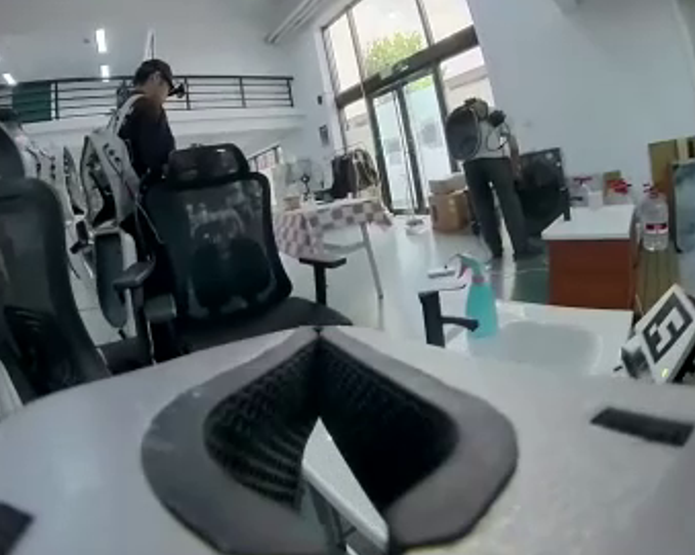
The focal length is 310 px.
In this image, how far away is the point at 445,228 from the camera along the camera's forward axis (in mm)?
4200

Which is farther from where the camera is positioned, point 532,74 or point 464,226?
point 464,226

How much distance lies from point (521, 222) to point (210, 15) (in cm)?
723.8

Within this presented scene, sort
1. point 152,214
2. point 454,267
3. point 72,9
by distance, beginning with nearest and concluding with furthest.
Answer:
point 152,214, point 454,267, point 72,9

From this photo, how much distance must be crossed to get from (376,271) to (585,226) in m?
1.371

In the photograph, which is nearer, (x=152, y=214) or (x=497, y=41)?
(x=152, y=214)

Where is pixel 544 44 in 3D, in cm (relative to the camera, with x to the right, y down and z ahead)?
(247.2, -254.0, 269.3)

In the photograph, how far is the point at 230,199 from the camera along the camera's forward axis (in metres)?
1.206

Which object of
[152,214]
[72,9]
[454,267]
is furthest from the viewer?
[72,9]

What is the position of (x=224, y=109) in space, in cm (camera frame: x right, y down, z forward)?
(-254.4, -337.1, 538.8)

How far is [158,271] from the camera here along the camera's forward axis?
1.166 meters

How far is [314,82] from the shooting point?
5688 millimetres

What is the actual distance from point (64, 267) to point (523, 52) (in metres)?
4.541

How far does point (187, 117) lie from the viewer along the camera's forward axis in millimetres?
5025

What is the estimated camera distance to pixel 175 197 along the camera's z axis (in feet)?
3.572

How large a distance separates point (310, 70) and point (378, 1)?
210.9 centimetres

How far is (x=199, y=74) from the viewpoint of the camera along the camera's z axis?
5139 millimetres

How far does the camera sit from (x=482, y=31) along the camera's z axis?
10.131ft

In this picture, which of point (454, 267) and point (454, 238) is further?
point (454, 238)

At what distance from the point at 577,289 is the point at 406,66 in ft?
15.394

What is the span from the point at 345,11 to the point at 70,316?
689.0cm

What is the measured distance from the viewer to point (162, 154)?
3.662ft

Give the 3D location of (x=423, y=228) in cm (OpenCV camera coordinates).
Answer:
(109.5, -67.2, 442.4)
